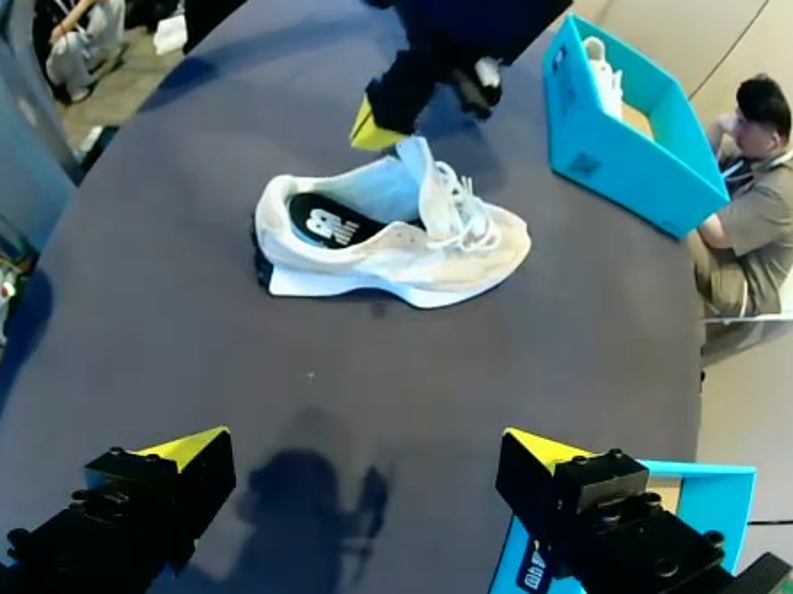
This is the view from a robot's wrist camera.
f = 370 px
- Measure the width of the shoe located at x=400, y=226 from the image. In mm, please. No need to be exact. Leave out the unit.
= 141
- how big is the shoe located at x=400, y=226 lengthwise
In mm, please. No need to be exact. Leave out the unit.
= 248
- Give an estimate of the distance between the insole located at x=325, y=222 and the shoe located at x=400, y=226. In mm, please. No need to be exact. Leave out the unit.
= 74
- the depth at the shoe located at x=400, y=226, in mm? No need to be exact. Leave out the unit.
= 290
